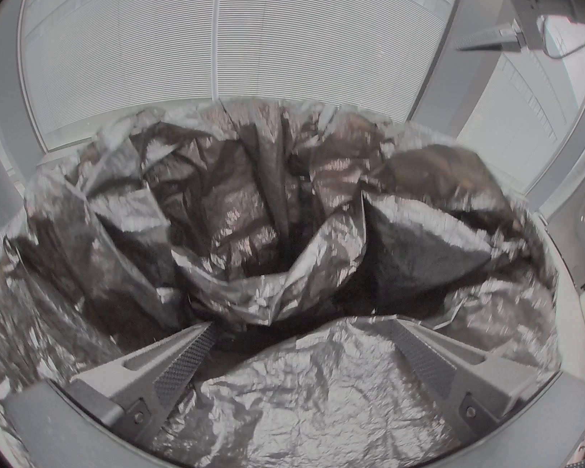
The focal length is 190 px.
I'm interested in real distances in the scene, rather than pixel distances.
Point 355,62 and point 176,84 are 54.9 centimeters apart.
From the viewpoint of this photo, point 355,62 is 42.6 centimeters away.
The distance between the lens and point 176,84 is 40.7 centimeters.
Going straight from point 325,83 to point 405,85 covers 29.5 centimeters.
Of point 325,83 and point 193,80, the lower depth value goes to point 193,80.
